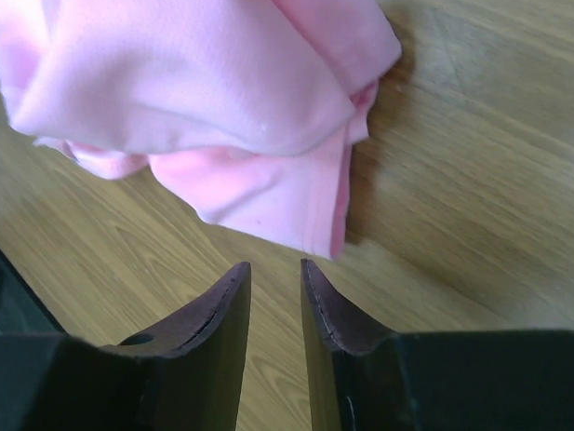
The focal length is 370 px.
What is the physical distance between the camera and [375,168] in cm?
17.5

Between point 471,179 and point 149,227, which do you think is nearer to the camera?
point 471,179

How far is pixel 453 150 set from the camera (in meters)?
0.15

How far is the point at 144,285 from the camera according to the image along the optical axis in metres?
0.30

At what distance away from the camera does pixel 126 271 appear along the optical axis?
0.31 metres

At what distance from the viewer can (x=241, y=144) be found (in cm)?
12.5

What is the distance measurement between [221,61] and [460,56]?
0.331ft

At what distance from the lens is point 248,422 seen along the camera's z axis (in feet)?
0.87

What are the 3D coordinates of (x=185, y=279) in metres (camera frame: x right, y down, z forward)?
(-0.075, 0.047, 0.270)

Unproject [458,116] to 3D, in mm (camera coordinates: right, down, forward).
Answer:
(71, -41, 151)

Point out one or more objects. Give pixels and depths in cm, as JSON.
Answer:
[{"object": "pink cloth", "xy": [193, 87], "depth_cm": 10.7}]

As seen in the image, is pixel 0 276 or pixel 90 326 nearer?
pixel 90 326

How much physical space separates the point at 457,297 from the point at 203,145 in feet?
0.43

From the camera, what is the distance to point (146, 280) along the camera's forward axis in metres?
0.30

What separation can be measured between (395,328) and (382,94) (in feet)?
0.38

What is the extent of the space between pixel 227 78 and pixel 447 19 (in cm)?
10.0

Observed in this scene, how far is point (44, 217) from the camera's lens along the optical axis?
375mm
